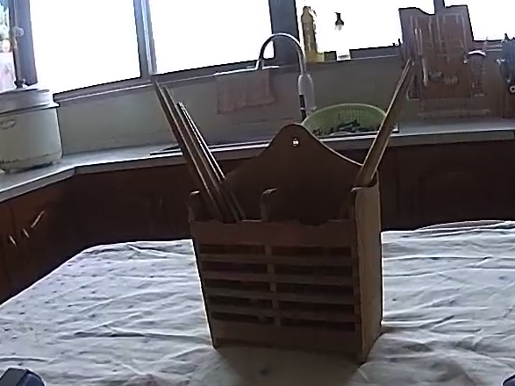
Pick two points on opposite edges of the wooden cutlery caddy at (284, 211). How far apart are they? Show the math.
Physical span ≈ 18.8 cm
Edge pixels: (283, 129), (288, 347)
Span in the image = √((288 − 283)² + (347 − 129)²) = 218 px
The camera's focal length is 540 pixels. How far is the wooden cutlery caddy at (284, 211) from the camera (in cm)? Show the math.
Depth = focal length × physical span / span in the image = 540 × 18.8 / 218 = 46.6 cm
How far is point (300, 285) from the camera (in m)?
0.425
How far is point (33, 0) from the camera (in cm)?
245.2
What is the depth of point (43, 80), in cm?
254.3
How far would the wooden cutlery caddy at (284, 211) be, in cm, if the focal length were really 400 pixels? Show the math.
Depth = focal length × physical span / span in the image = 400 × 18.8 / 218 = 34.5 cm
